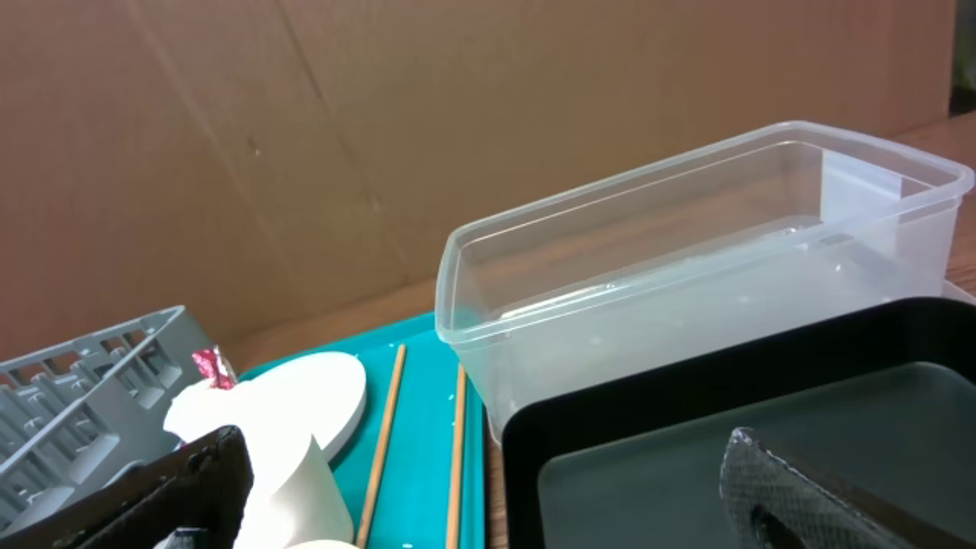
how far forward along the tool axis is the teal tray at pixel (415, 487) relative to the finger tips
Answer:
approx. 6.9 inches
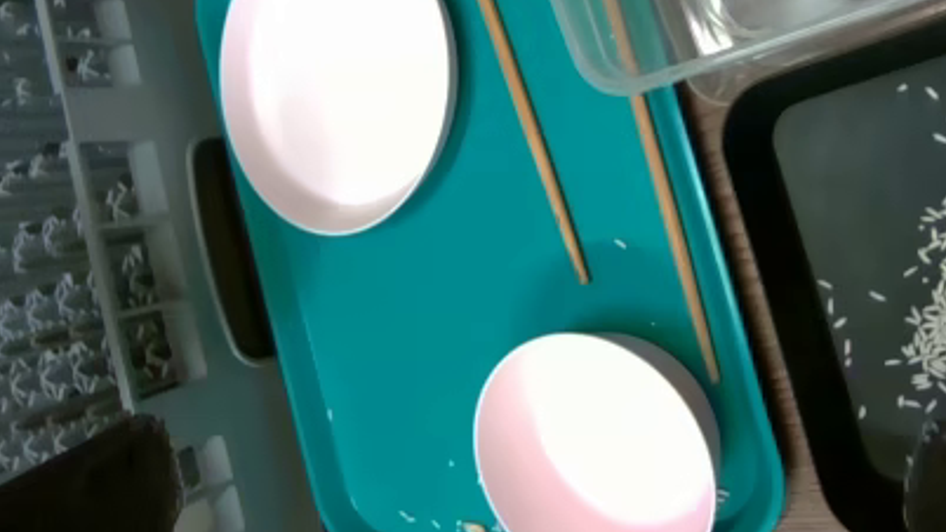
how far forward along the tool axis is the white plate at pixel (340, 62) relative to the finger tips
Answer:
approx. 14.6 inches
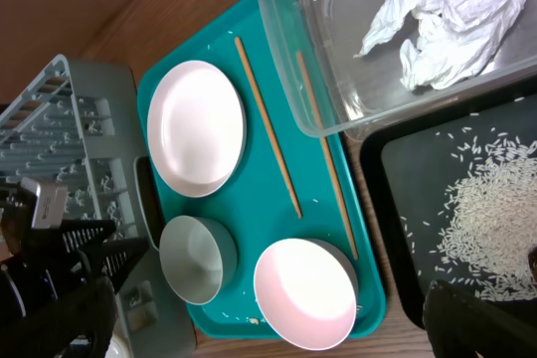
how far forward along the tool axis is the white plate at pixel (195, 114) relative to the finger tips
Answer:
approx. 15.1 inches
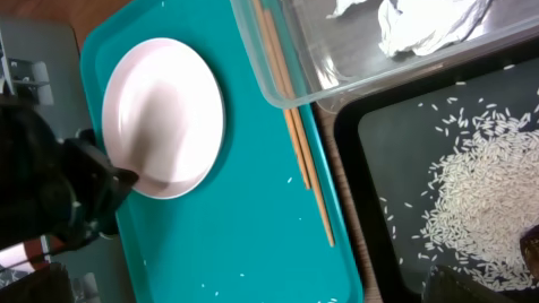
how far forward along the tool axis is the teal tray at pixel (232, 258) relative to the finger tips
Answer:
approx. 10.0 inches
